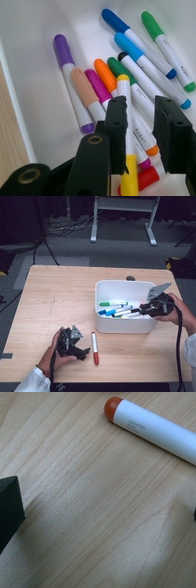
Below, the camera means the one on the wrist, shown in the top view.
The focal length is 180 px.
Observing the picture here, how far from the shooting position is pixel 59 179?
0.07 m

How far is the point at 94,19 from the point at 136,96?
0.422 feet

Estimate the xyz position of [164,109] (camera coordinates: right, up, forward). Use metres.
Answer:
(0.032, -0.006, 0.082)

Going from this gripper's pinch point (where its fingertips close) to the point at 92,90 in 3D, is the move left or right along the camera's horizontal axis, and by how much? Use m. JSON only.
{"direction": "left", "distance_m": 0.031}

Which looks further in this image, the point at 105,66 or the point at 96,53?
the point at 96,53

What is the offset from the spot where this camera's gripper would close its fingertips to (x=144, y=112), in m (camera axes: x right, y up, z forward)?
(0.032, -0.009, 0.104)

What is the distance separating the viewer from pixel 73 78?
0.21m

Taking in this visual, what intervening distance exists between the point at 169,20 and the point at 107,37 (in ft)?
0.29

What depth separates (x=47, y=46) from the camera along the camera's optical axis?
0.728ft

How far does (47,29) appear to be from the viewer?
222 mm

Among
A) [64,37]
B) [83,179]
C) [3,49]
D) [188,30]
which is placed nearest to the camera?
[83,179]

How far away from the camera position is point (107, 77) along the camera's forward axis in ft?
0.71

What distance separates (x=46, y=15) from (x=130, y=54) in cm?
10.8

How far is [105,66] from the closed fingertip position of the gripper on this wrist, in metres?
0.12

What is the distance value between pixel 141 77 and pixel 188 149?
160mm

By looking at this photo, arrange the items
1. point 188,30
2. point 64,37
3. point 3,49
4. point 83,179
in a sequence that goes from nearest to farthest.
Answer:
point 83,179
point 3,49
point 188,30
point 64,37

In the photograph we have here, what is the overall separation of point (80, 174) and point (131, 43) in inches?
8.04

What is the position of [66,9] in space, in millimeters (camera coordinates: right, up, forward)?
(-38, 111, 230)

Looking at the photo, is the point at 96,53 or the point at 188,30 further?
the point at 96,53

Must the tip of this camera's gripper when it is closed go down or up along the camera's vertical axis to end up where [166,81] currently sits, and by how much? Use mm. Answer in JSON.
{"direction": "up", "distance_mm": 30}

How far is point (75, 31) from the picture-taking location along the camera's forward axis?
0.26m

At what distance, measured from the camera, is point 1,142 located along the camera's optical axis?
8.64 inches

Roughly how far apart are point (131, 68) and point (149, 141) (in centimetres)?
9.3

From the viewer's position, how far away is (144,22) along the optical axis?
0.25 meters

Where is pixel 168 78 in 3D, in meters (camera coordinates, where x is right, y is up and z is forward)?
(0.095, 0.026, 0.227)

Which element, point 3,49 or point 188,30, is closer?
point 3,49

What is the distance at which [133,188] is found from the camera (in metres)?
0.17
